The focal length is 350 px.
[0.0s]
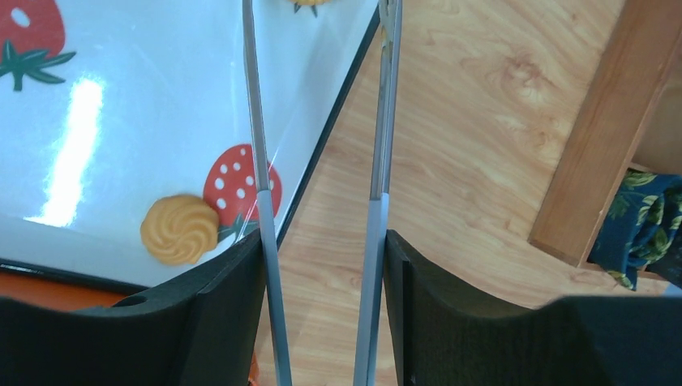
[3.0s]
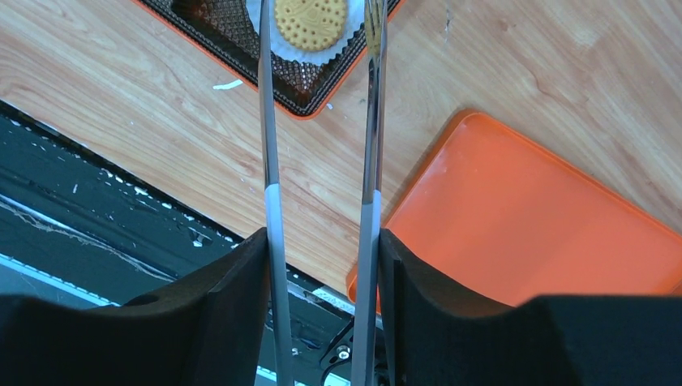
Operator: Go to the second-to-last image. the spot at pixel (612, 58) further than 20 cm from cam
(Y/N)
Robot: Y
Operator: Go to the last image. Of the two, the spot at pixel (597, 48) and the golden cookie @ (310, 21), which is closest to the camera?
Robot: The golden cookie @ (310, 21)
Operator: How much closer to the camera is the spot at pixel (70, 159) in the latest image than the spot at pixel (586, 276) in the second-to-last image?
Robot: 9.5 cm
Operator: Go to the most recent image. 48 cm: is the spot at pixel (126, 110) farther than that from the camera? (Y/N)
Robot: N
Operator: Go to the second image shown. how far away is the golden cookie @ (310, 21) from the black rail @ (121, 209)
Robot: 21.6 cm
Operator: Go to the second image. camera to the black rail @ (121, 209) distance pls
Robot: 28.9 cm
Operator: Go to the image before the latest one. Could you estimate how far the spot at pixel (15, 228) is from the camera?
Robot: 17.3 cm
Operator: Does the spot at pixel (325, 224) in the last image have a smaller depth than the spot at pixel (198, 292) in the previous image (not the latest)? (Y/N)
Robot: N
